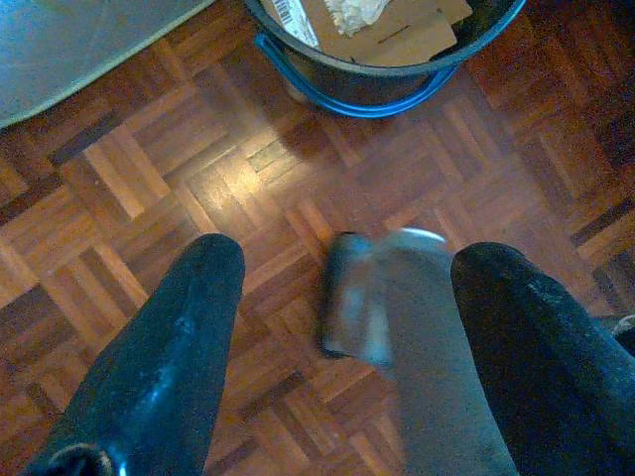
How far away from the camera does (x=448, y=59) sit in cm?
35.1

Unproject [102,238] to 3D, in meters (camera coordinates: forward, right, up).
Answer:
(0.623, -0.338, -0.004)

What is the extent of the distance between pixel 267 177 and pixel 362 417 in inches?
16.23

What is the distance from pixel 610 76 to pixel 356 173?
1.363 feet

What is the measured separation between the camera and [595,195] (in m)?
0.63

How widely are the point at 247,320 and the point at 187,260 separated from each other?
1.887 feet

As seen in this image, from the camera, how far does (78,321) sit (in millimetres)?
630

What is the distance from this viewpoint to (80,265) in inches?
24.65

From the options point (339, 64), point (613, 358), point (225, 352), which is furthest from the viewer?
point (339, 64)

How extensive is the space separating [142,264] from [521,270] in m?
0.63

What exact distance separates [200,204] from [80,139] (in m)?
0.20

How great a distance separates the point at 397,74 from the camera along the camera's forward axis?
353 millimetres

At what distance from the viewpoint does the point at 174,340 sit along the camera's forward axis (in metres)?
0.06

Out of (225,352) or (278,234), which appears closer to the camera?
(225,352)

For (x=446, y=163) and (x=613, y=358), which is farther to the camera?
(x=446, y=163)

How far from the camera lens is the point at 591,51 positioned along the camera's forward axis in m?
0.61

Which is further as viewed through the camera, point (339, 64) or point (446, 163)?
point (446, 163)

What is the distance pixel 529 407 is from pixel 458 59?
13.74 inches

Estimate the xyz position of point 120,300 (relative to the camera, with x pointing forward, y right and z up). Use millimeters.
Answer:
(629, -313, -101)

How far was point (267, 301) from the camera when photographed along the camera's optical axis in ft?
2.09

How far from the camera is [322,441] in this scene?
652 mm

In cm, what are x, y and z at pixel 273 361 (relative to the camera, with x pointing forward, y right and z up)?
(64.4, -7.6, -20.0)

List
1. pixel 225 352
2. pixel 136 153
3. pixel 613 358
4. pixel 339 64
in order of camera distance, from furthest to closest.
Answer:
pixel 136 153 → pixel 339 64 → pixel 225 352 → pixel 613 358
